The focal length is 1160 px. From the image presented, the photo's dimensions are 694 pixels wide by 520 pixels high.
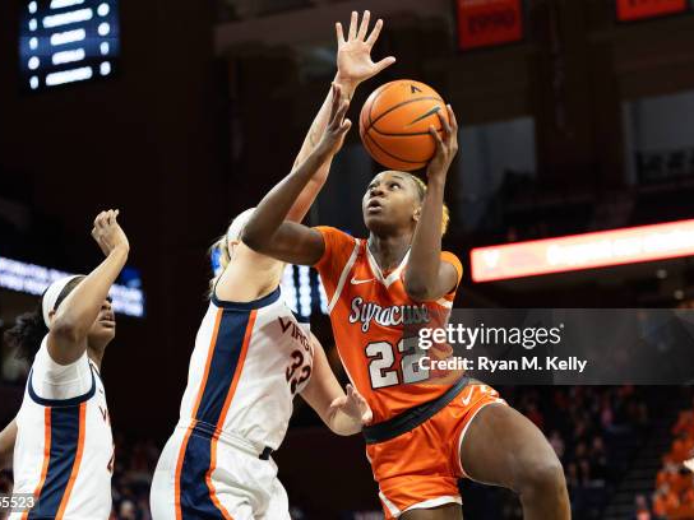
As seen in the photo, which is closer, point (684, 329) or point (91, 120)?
point (684, 329)

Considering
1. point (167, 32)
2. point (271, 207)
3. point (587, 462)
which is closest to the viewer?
point (271, 207)

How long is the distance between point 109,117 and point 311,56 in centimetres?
399

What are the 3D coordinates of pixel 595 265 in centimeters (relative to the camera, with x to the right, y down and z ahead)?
(372, 9, 1741)

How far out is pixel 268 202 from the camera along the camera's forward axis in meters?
4.10

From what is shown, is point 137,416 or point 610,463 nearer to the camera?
point 610,463

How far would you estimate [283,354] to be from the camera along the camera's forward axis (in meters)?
4.26

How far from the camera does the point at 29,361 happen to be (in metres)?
5.14

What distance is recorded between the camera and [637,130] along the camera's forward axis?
21.4 meters

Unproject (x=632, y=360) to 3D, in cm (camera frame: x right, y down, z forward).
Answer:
(148, 52, 604)

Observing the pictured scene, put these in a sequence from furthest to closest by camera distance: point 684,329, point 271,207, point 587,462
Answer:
1. point 587,462
2. point 684,329
3. point 271,207

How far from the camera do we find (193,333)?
21217 mm

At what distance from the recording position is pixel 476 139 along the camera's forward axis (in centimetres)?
2250

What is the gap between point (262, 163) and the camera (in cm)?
2192

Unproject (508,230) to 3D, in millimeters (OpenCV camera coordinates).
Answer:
(2756, -512, 19816)

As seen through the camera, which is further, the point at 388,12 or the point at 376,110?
the point at 388,12

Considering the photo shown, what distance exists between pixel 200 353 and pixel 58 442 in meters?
0.63

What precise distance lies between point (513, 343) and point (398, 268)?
4.44 ft

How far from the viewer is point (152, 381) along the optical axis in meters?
21.7

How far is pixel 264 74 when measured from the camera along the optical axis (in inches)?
865

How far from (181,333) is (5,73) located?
5.85m

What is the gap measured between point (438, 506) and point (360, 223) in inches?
626

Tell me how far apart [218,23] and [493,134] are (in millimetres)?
5652
